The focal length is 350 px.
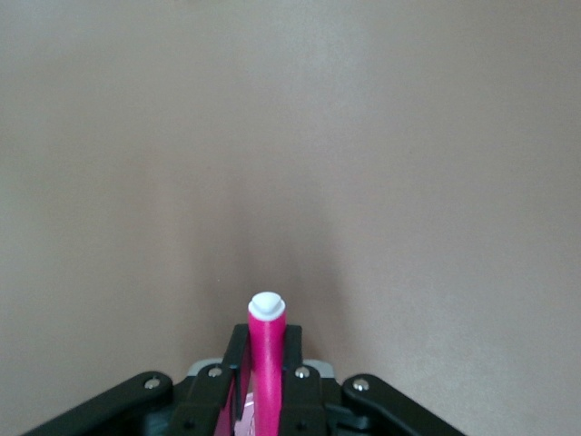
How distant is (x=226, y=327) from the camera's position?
28.9 cm

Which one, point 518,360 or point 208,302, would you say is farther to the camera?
point 208,302

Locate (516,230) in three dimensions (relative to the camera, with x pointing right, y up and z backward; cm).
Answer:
(17.7, -0.9, -27.5)

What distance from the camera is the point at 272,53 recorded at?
36.5 cm

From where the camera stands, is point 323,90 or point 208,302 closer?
point 208,302

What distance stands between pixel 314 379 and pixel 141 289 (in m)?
0.242

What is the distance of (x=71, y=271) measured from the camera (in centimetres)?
32.7

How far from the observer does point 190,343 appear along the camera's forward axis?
0.951 ft

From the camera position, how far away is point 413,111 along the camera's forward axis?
0.319m

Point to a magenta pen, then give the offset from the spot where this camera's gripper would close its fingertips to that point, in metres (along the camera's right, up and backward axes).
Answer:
(267, 364), offset (0.000, 0.001, 0.022)

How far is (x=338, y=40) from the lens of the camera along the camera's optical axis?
0.356m

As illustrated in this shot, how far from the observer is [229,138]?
342mm

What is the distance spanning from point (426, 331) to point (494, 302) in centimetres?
5.6

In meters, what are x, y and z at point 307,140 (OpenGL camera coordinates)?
(0.014, 0.074, -0.328)

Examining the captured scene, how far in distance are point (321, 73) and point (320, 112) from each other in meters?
0.045

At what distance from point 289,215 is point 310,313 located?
8.5cm

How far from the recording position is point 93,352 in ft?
0.986
